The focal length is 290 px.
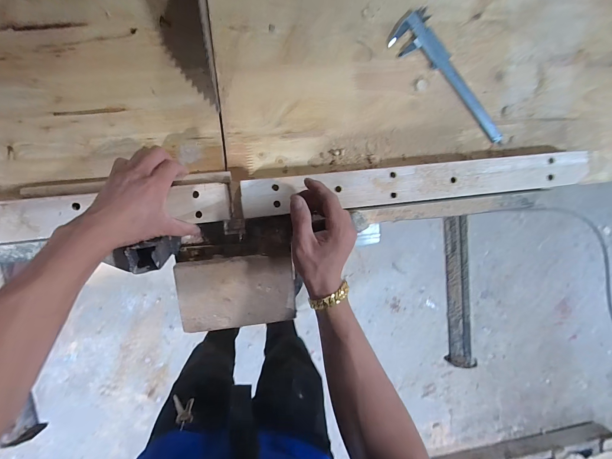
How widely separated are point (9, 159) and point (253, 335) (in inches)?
39.17

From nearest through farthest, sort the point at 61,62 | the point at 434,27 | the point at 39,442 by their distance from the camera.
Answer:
the point at 61,62 → the point at 434,27 → the point at 39,442

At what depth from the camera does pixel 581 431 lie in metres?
1.33

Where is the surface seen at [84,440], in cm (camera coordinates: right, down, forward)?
(-89.3, 85.1, 115.8)

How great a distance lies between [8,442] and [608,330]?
2164 millimetres

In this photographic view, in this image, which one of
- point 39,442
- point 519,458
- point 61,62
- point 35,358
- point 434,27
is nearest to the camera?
point 35,358

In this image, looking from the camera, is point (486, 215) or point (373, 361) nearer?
point (373, 361)

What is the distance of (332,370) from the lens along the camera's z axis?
32.1cm

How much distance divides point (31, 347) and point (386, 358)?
127.4cm

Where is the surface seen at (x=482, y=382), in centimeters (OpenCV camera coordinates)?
(80.4, 69.9, 133.7)

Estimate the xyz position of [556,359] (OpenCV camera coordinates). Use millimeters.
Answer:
(1212, 630, 1424)

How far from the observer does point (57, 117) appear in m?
0.36

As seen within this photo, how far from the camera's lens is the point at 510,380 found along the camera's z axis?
1373 millimetres

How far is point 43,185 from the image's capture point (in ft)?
1.19

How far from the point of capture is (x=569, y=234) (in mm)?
1385

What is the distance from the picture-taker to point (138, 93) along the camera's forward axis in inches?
14.64

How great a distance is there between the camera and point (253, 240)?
425mm

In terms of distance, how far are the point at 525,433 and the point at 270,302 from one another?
1630mm

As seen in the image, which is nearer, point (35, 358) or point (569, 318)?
point (35, 358)

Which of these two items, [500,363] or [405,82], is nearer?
[405,82]

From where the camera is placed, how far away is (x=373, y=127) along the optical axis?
1.399 ft

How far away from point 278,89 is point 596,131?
1.773ft

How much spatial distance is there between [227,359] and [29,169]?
60.2 centimetres
